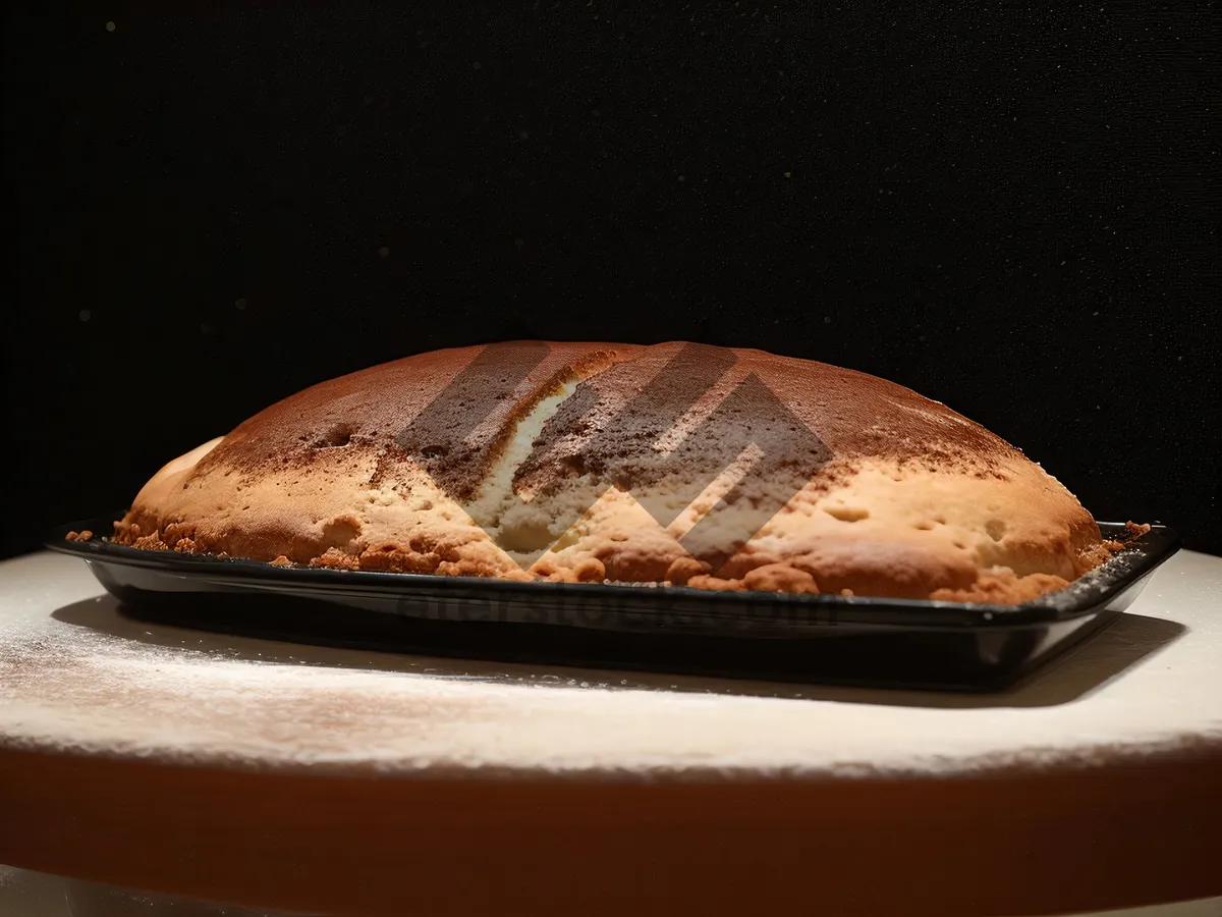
[request] distance camera the baked cake loaf located at (x=628, y=481)
A: 34 in B: 21 in
[reply] B: 21 in
[request] Am I right that point (x=450, y=436) is closer to the camera than the black baking tray located at (x=628, y=617), or not?
A: No B: Yes
[reply] A: No
[request] Which object lies further away from the lens, point (x=715, y=669) or point (x=658, y=392)?
A: point (x=658, y=392) B: point (x=715, y=669)
[reply] A: point (x=658, y=392)
[request] Where along the depth axis is point (x=1010, y=684), counting from the camera?
A: 19 in B: 2 in C: 4 in D: 9 in
[reply] A: 19 in
[request] how far away is the baked cake loaf located at (x=628, y=481) from point (x=1010, y=684)
A: 5 in B: 10 in
[reply] A: 5 in
[request] how far is it point (x=450, y=436) to the black baking tray located at (x=628, y=617)
A: 7 in B: 5 in
[reply] B: 5 in
